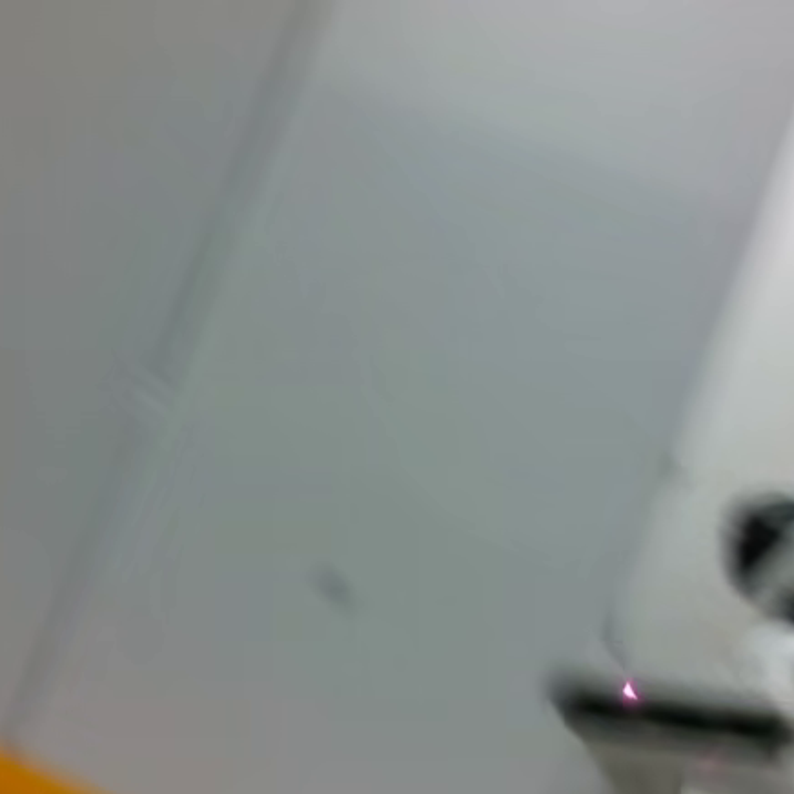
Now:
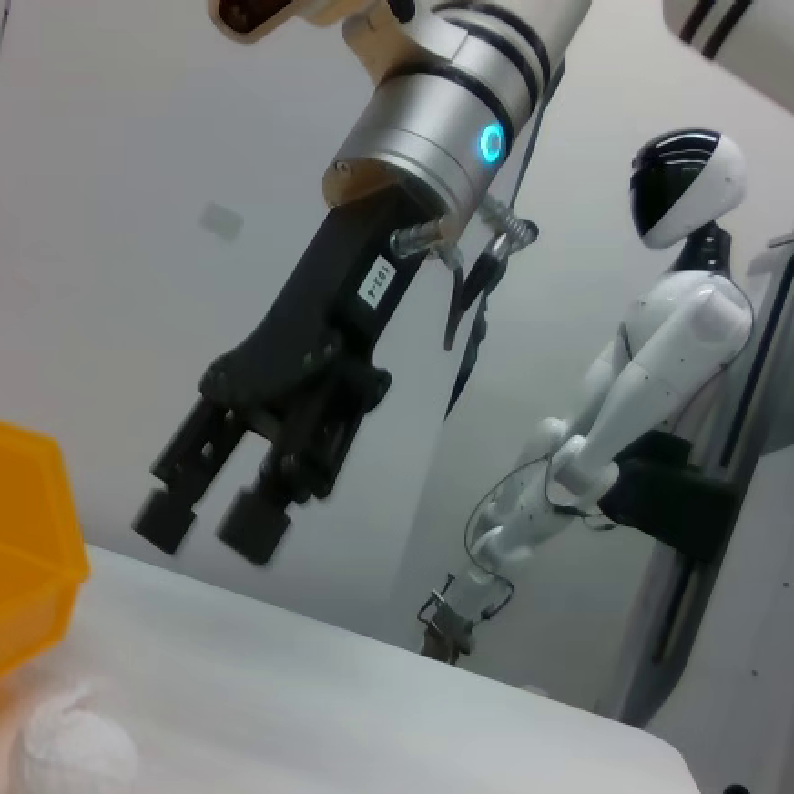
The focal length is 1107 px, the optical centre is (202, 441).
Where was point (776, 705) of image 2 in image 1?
out of view
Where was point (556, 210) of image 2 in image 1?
[658, 557]
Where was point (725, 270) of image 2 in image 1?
out of view
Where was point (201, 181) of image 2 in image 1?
[329, 553]
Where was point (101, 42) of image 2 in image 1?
[244, 419]
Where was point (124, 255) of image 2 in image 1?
[248, 617]
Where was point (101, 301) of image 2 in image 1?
[220, 660]
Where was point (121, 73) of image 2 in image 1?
[260, 448]
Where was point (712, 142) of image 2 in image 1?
out of view
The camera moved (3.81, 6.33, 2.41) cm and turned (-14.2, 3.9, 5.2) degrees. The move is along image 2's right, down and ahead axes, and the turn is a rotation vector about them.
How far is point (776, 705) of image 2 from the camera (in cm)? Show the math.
Match in image 1: out of view, so can't triangulate
Depth ≈ 194.4 cm
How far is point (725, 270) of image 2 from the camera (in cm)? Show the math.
Match in image 1: out of view, so can't triangulate
Depth ≈ 194.7 cm
